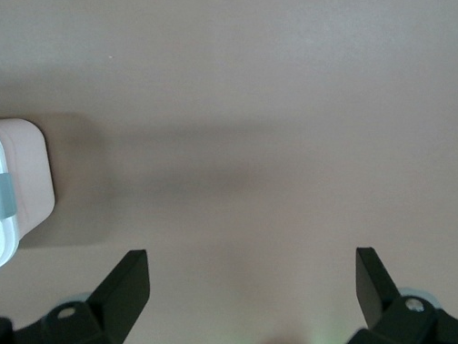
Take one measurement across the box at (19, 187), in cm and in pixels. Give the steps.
Actual size ≈ 21.0 cm
Endpoints: (19, 118), (19, 243)
Size in the image = 243 − 118 = 125 px
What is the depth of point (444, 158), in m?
0.629
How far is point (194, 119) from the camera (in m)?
0.630
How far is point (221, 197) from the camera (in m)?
0.653
